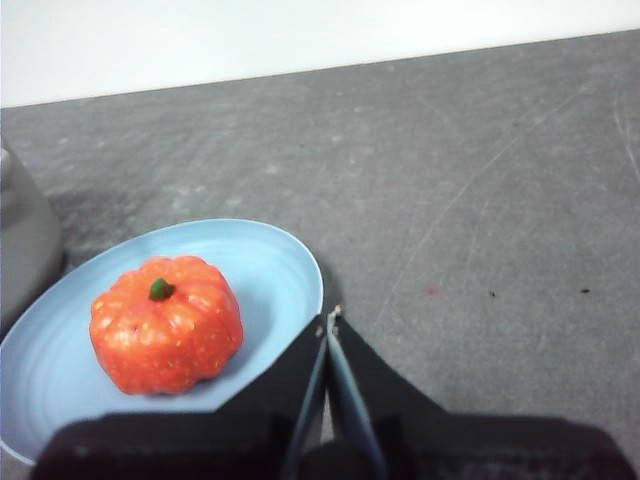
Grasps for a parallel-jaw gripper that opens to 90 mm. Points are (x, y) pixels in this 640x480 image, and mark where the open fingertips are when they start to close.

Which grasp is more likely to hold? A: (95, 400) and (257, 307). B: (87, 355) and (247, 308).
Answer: B

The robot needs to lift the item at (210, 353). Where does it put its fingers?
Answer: [[87, 368], [240, 286]]

